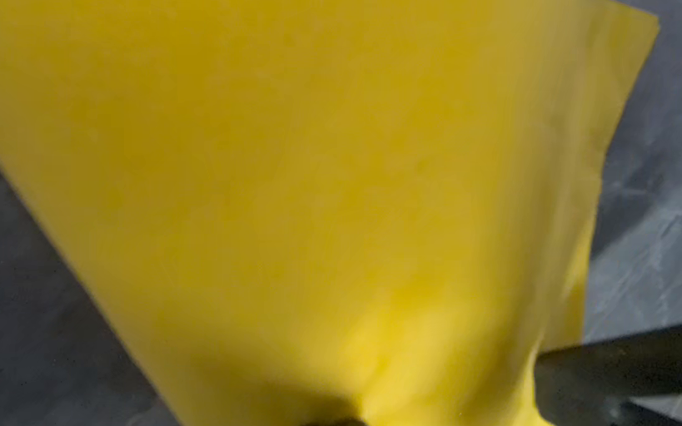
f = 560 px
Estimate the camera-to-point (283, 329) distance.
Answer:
8.5 cm
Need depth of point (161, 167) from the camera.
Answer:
6.6 cm
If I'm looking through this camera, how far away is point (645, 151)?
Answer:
13.1 cm
